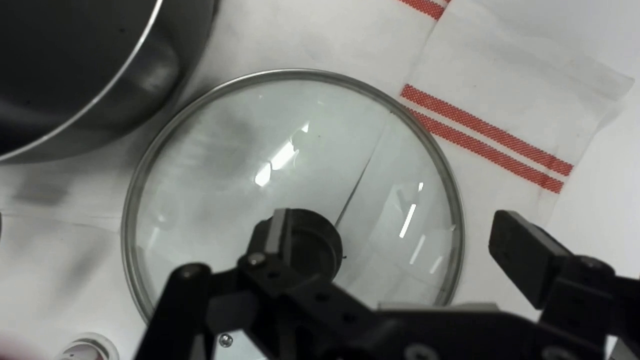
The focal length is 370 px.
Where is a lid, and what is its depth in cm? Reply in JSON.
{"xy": [294, 139], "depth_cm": 27.1}
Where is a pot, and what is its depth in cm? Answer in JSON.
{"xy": [101, 56], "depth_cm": 26.2}
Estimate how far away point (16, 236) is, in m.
0.280
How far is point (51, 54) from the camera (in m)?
0.261
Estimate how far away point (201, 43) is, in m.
0.249
